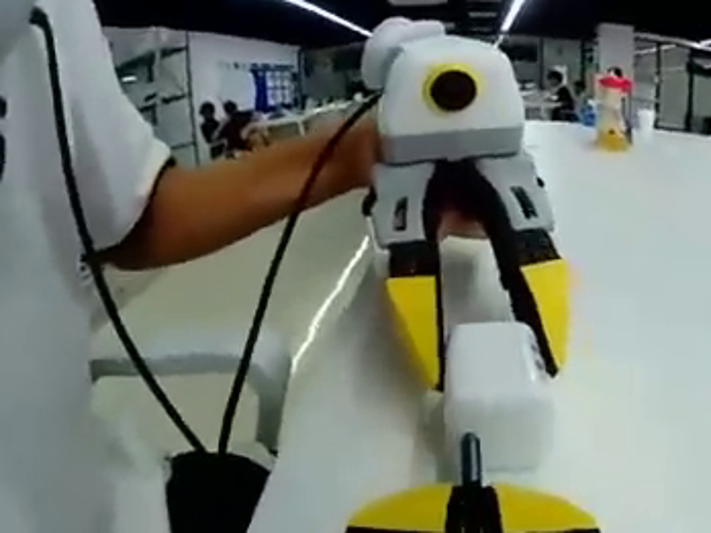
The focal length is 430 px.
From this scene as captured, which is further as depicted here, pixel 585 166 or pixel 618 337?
pixel 585 166

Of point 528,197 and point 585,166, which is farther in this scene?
point 585,166

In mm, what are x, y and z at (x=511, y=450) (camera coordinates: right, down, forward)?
(50, 62, 127)

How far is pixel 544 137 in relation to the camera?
1.009 meters

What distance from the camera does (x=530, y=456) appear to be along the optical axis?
0.127 m

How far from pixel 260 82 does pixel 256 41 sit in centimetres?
72.4

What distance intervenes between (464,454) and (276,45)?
25.911ft

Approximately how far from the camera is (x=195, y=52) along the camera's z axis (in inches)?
211.30

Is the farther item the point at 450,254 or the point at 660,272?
the point at 450,254

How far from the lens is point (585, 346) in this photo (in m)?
0.192

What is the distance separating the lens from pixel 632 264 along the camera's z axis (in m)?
0.270

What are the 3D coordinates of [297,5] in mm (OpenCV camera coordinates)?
(-1082, -3746, 5415)

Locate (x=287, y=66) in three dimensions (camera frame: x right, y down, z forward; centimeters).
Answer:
(-139.6, -352.8, 708.1)

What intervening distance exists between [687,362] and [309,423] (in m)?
0.183

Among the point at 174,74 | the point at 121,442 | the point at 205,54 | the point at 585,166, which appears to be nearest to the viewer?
the point at 121,442

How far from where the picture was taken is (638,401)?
148mm

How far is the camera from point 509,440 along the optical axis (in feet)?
0.413

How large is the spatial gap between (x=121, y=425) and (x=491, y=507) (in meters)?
0.371

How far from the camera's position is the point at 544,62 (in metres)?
5.794

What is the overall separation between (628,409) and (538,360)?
0.181 ft

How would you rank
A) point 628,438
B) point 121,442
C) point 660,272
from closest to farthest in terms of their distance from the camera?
point 628,438
point 660,272
point 121,442

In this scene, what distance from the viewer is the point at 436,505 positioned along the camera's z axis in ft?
0.301

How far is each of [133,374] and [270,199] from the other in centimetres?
25.5
